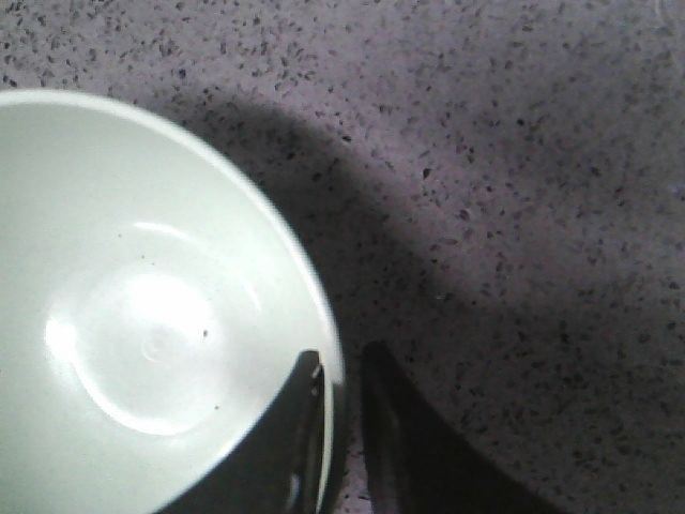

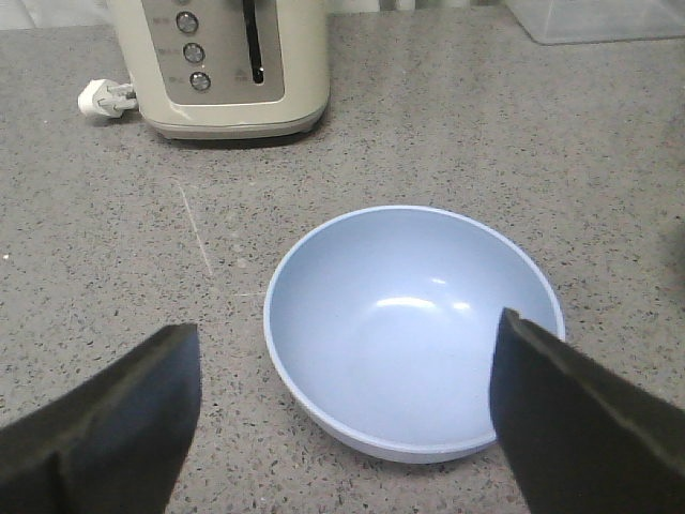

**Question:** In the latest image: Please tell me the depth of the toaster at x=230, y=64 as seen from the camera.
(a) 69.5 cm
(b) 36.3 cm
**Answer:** (b) 36.3 cm

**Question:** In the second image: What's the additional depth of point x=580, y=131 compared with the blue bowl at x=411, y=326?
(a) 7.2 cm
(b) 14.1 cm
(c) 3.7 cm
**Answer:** (b) 14.1 cm

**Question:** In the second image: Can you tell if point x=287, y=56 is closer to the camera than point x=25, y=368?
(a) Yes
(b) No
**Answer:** (b) No

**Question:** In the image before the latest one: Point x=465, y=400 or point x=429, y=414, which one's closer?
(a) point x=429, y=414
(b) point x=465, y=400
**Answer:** (a) point x=429, y=414

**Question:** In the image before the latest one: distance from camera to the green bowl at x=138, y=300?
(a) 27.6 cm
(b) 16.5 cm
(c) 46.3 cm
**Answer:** (b) 16.5 cm

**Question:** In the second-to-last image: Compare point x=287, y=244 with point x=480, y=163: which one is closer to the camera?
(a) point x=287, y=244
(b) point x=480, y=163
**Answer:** (a) point x=287, y=244

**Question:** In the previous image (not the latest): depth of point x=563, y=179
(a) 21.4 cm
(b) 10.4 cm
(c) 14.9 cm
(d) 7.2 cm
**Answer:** (c) 14.9 cm

